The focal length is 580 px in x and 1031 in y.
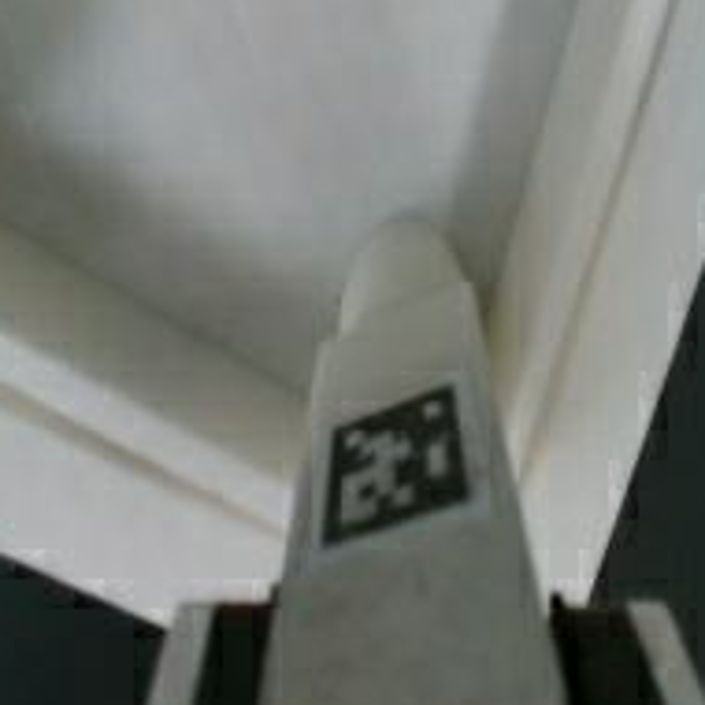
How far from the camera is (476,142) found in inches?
5.39

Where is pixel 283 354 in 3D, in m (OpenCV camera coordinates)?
(-0.017, 0.000, 0.149)

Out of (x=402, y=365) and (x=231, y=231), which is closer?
(x=402, y=365)

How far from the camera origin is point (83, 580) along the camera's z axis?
5.10 inches

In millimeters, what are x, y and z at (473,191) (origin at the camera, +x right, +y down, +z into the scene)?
(29, -22, 140)

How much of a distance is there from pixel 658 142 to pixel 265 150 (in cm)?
8.4

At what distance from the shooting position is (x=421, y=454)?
0.079 metres

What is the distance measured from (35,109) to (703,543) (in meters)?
0.185

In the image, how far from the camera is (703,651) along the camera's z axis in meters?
0.174

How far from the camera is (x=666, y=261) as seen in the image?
0.115 meters

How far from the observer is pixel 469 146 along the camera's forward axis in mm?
137

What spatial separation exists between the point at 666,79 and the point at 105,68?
11.7 cm

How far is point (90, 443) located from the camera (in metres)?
0.123

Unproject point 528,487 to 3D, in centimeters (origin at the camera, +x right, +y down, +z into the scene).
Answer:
(3.9, 1.7, 12.8)

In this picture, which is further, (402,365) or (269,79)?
(269,79)

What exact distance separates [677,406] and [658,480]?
0.043ft

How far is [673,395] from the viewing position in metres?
0.154

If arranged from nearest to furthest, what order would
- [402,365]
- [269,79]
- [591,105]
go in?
[402,365], [591,105], [269,79]

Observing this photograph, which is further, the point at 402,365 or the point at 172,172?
the point at 172,172

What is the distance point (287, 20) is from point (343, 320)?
40 millimetres

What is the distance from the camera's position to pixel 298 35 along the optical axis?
0.132 meters

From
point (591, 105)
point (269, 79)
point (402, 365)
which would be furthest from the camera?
point (269, 79)
